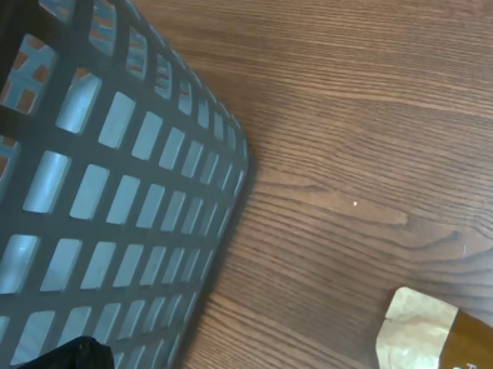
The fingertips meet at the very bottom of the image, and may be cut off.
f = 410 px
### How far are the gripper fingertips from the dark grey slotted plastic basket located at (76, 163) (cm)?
14

